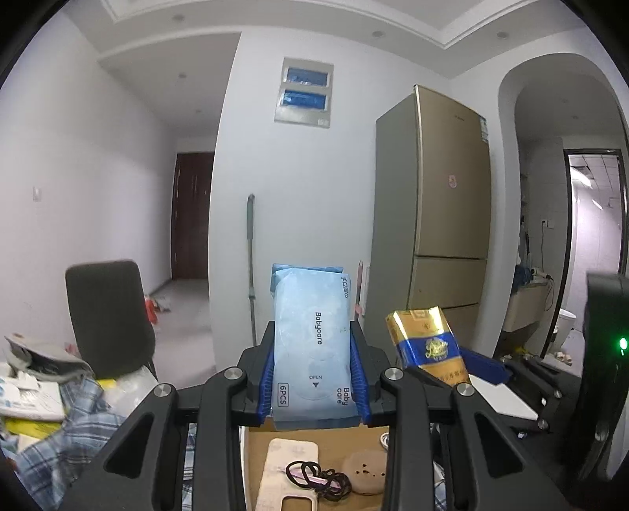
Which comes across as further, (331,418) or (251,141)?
(251,141)

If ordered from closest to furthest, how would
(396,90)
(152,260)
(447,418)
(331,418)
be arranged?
(447,418)
(331,418)
(396,90)
(152,260)

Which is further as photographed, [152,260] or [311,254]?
[152,260]

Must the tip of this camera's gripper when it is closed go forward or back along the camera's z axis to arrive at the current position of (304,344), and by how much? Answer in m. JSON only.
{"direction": "back", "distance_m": 0.030}

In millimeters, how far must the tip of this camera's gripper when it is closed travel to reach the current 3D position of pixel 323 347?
31

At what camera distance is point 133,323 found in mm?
782

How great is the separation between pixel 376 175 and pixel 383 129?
0.30 m

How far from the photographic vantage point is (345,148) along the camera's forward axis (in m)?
1.31

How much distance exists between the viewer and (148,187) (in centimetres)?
251.8

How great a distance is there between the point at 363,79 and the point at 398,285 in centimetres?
135.1

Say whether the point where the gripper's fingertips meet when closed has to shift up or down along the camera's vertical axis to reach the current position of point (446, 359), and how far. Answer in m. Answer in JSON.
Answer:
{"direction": "down", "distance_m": 0.039}

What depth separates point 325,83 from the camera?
1.20m

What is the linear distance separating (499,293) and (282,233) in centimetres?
144.2

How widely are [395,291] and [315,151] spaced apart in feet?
2.91

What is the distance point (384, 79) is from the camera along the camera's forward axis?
126.7 centimetres

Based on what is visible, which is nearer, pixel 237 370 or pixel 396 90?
pixel 237 370

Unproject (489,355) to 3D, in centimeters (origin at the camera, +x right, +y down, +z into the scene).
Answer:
(130.8, 66.9, 136.1)

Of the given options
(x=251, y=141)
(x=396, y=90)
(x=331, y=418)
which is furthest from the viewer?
(x=396, y=90)

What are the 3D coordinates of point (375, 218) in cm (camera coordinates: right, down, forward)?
(36.1, -27.9, 138.4)

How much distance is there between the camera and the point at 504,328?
4.589 feet

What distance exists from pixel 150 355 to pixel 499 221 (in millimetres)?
2110

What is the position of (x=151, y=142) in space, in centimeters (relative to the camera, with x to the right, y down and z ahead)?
(-212.0, -160.1, 232.7)

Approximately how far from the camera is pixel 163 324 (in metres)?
2.13

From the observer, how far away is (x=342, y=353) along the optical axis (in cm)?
10.0

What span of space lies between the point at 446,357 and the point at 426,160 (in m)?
0.98

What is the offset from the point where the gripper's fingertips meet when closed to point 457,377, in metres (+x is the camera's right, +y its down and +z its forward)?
(0.111, 0.052, 0.017)

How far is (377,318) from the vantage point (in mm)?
1326
